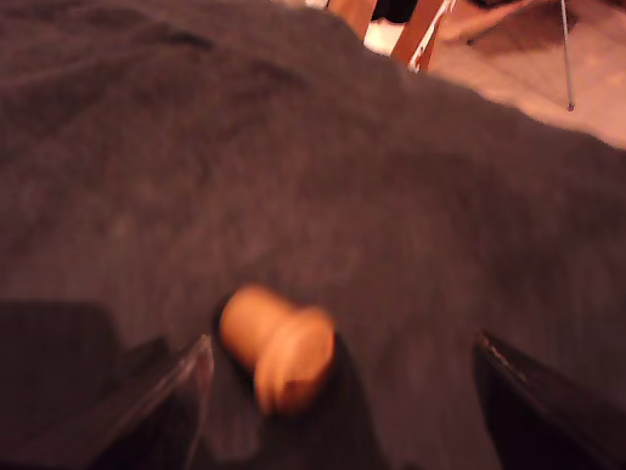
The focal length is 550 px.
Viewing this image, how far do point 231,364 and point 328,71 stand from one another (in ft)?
0.559

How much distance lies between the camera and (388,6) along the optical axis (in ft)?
1.659

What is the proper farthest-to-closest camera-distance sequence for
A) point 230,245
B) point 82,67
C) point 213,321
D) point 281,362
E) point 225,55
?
point 225,55, point 82,67, point 230,245, point 213,321, point 281,362

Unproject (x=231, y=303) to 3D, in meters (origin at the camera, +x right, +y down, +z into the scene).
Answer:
(-0.027, 0.023, 0.181)

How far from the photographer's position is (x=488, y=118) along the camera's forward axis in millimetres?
286

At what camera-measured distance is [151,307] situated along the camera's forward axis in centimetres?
18.7

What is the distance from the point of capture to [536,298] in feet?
0.689

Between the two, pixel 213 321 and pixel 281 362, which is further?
pixel 213 321

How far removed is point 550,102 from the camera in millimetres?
1673

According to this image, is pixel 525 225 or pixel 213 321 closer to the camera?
pixel 213 321

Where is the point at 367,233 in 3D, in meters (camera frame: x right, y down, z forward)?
(0.022, -0.001, 0.222)

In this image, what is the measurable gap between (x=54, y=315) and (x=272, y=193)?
9.4 centimetres

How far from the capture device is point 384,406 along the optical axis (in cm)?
17.8

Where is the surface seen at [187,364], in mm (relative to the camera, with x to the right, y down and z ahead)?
(-25, 26, 112)

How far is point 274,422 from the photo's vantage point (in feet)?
0.556

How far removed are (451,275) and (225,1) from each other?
210 millimetres

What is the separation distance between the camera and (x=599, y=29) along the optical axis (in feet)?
6.805

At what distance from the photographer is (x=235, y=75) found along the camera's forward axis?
0.272m

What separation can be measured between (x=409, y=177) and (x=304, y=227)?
0.190 ft

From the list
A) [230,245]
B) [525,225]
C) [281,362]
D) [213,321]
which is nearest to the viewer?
[281,362]

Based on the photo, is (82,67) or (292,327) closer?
(292,327)

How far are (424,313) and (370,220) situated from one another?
4.6 cm

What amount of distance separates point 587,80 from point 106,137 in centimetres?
191.6
